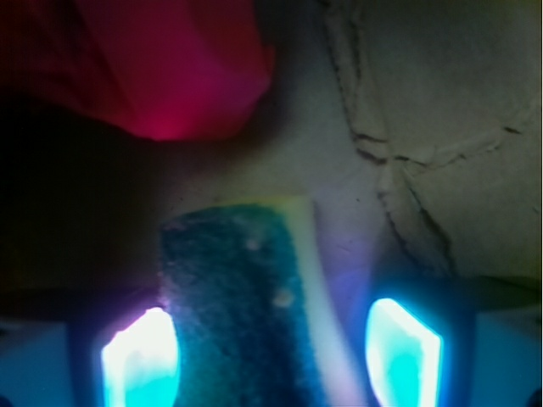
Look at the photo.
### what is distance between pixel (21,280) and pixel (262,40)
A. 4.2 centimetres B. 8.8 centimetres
B

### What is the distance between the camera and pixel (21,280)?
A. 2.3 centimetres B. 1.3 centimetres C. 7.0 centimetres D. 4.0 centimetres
C

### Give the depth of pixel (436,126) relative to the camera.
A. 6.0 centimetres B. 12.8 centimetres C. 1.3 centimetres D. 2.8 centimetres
A

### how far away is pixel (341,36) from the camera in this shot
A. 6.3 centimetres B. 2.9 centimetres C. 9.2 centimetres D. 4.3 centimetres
A

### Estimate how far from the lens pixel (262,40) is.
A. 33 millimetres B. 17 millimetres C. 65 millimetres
C

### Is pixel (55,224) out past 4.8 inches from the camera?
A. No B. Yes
A

